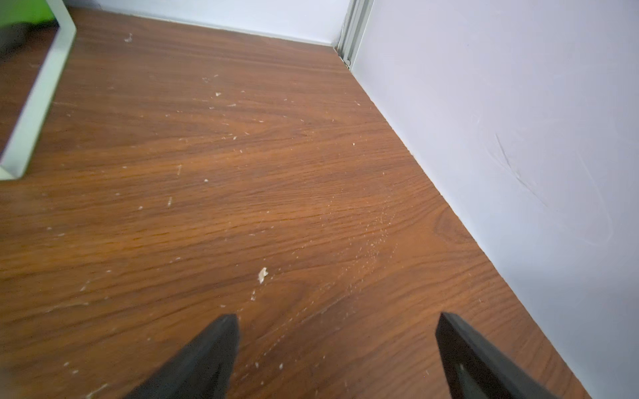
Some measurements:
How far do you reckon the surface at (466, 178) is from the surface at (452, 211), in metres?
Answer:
0.061
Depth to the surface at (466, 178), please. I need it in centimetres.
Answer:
31.9
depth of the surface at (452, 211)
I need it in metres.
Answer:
0.292
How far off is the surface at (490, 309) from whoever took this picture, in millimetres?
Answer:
217
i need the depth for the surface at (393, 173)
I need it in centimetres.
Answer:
30.1
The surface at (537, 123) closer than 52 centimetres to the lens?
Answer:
yep
